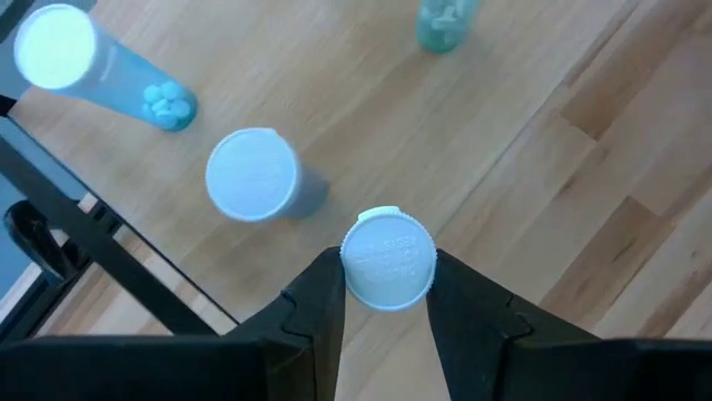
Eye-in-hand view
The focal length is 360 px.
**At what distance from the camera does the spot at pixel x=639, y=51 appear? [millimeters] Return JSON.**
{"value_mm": 290}

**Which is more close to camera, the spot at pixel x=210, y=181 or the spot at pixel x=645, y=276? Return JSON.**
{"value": "spot at pixel x=210, y=181"}

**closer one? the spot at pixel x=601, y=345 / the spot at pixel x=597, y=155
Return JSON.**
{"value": "spot at pixel x=601, y=345"}

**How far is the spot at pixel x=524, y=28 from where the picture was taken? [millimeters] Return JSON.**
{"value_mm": 151}

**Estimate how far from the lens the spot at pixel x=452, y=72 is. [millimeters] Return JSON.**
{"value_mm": 153}

